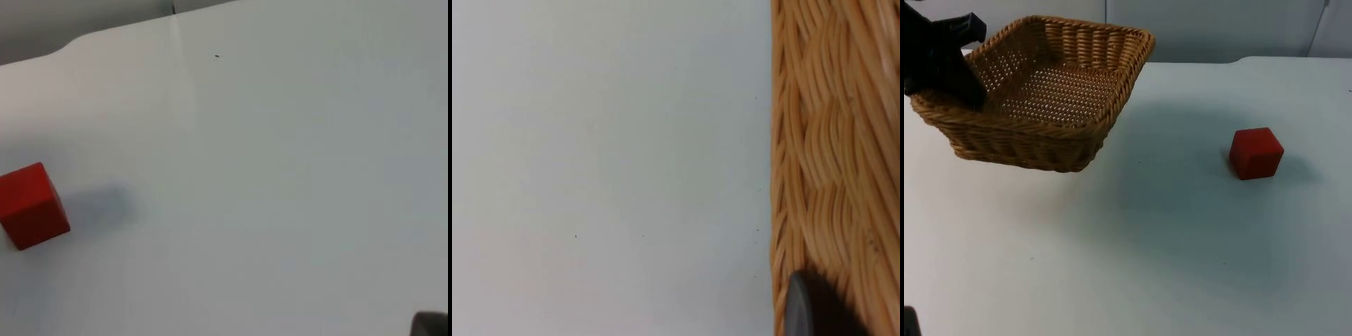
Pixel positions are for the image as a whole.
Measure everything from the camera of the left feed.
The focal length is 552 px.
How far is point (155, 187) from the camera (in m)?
0.548
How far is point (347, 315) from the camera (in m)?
0.439
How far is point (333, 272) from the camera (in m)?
0.466
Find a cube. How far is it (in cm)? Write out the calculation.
Location: (30, 205)
Opposite edges: (13, 171), (42, 242)
Size in pixels = √((42 − 13)² + (242 − 171)²) = 77 px
True size ≈ 6.9 cm
Depth = focal length × true size ÷ size in pixels = 552 × 6.9 ÷ 77 = 49.5 cm
